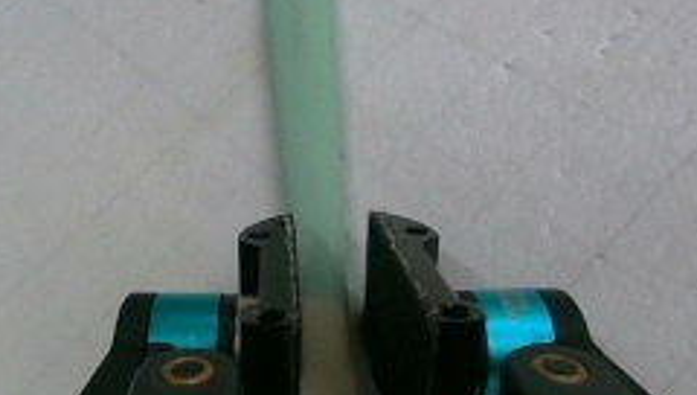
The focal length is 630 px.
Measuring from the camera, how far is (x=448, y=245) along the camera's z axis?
0.113 metres

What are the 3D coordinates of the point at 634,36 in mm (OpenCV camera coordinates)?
(53, -30, 128)

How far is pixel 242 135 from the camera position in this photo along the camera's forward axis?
0.435 feet

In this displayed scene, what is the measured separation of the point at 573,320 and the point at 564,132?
0.165 ft

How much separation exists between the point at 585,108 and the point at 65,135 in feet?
0.361

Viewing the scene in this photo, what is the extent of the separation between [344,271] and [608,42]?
71 millimetres

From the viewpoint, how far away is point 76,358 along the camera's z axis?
11.3cm

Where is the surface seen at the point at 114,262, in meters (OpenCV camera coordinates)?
(-0.047, 0.013, 0.122)

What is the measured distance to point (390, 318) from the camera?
8.5cm

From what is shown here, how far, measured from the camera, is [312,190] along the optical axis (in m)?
0.120

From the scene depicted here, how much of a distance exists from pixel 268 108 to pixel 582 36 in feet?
0.206

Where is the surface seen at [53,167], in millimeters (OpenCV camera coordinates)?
(-67, -7, 137)

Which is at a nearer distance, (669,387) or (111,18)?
(669,387)

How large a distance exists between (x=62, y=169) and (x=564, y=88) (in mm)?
106

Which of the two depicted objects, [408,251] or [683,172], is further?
[683,172]

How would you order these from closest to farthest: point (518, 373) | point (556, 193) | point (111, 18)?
point (518, 373) → point (556, 193) → point (111, 18)

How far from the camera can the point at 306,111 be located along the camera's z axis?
5.11 inches

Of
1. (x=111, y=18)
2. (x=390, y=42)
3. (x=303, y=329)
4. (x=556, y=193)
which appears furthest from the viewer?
(x=111, y=18)

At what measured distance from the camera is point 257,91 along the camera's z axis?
0.138 m

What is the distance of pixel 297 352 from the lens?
7.3 centimetres

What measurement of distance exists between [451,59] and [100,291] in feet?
0.277

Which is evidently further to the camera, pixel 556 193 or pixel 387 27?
pixel 387 27

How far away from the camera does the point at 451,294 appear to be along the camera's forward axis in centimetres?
7.6
